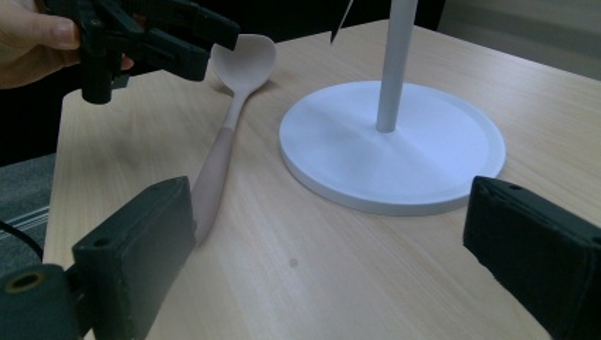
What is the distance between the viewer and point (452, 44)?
0.49 meters

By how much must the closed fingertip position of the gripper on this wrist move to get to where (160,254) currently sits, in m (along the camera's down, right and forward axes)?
(0.014, -0.042, -0.040)

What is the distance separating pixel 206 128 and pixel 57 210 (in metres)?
0.15

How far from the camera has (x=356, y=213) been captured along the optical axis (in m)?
0.23

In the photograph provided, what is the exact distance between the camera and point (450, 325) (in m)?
0.17

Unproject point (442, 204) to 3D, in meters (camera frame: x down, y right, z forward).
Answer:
(0.026, 0.105, 0.225)

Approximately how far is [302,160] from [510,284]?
199 millimetres

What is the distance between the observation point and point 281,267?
0.660 ft

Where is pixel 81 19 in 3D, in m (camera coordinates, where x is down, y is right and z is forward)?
(-0.092, -0.134, 0.187)

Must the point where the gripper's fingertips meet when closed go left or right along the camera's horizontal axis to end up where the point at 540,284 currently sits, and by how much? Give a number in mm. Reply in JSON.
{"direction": "right", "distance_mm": 46}

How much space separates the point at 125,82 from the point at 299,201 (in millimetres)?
346

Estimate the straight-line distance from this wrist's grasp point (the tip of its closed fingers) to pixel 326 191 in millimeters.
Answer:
132

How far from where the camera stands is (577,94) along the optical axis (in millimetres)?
356

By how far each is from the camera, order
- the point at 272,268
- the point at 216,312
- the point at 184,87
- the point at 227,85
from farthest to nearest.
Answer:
the point at 184,87 > the point at 227,85 > the point at 272,268 > the point at 216,312

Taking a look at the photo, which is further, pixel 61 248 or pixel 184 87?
pixel 184 87

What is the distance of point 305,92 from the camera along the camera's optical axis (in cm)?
39.1

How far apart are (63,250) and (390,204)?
0.24 m

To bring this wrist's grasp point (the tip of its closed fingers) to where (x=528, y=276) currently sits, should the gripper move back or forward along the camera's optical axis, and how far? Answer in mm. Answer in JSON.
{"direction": "back", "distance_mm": 39}

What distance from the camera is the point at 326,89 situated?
0.36 meters

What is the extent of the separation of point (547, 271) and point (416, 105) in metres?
0.28

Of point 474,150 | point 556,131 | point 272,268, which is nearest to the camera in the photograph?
point 272,268

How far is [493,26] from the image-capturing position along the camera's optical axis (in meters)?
1.29

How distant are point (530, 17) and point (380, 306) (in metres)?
1.47

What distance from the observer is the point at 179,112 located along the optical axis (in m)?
0.37

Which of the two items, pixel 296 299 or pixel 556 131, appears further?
pixel 556 131

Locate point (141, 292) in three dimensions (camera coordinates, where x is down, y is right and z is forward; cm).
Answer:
(2.6, -3.3, 6.4)

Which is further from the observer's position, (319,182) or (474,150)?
(474,150)
